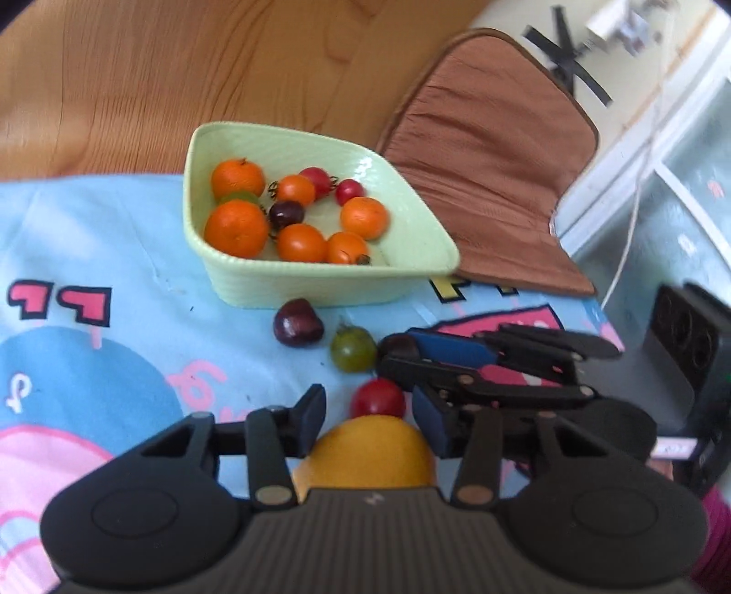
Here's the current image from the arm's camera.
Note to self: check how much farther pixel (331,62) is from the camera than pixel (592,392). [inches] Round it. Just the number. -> 4
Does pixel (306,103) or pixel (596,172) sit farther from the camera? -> pixel (596,172)
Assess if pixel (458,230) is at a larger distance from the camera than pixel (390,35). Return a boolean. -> True
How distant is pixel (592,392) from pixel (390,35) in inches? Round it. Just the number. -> 13
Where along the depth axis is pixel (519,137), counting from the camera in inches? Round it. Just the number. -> 14
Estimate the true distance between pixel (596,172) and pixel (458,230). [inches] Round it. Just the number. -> 16
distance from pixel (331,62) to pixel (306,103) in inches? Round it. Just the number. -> 2
